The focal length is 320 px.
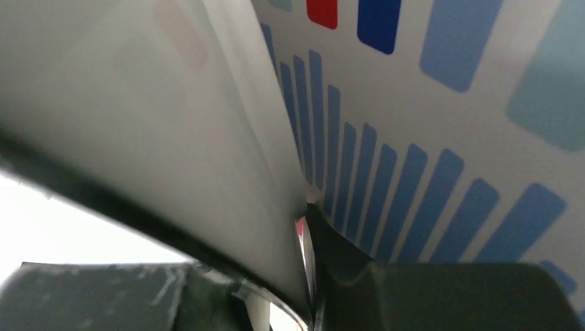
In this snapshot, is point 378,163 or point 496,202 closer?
point 496,202

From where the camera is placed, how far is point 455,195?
0.077 meters

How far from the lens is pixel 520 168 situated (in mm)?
60

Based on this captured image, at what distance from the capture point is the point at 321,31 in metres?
0.095

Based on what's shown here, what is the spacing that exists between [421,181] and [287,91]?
0.071m

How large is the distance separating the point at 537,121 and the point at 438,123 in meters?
0.020

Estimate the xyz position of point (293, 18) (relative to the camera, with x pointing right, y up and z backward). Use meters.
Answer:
(0.000, 0.049, -0.106)

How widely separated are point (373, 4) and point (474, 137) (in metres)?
0.038

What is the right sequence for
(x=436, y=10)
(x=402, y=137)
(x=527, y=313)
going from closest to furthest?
1. (x=527, y=313)
2. (x=436, y=10)
3. (x=402, y=137)

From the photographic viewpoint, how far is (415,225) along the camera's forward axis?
0.301 feet

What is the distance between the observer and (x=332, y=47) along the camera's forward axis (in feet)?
0.309

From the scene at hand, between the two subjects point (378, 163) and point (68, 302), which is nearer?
point (68, 302)

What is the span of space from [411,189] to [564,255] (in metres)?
0.037

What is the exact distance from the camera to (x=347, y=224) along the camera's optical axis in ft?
0.428

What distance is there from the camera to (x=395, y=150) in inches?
3.52

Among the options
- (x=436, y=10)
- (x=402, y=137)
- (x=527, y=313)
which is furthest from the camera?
(x=402, y=137)

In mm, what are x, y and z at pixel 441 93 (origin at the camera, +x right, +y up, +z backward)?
(32, 16, -68)

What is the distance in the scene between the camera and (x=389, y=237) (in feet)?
0.349

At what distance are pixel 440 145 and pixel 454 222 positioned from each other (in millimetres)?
20

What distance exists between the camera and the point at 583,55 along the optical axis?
0.045m

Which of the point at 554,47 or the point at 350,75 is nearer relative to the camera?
the point at 554,47

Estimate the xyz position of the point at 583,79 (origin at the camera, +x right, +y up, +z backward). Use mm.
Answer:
(42, 12, -46)

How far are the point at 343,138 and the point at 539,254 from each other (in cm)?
6.4
